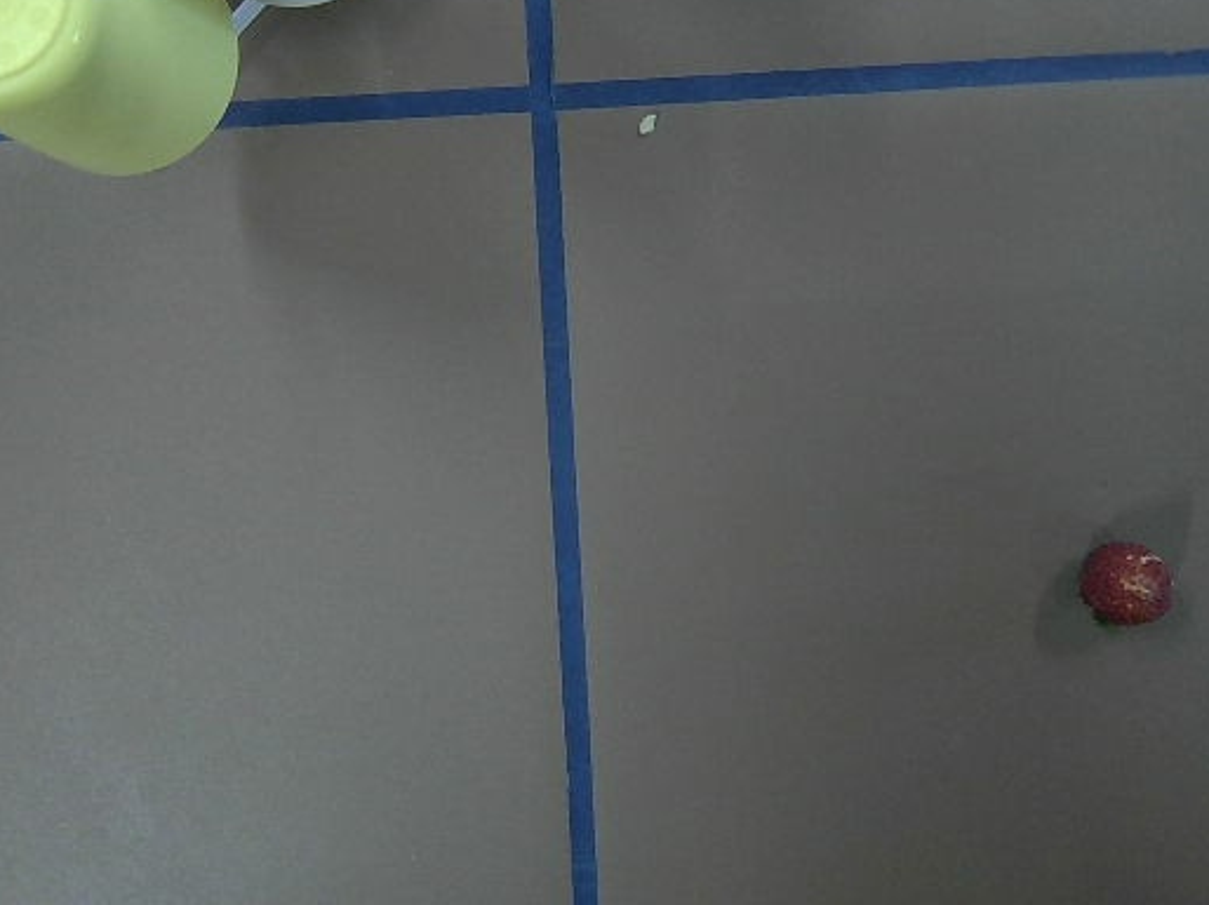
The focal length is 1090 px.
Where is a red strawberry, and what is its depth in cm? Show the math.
Position in the image: (1127, 581)
Endpoints: (1125, 544), (1125, 624)
Size in the image = 624 - 544 = 80 px
Real size ≈ 2.8 cm
Distance from the camera = focal length × real size / size in the image = 1090 × 2.8 / 80 = 38.1 cm
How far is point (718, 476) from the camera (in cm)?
41.9
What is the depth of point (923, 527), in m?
0.419
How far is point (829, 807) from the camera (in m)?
0.428
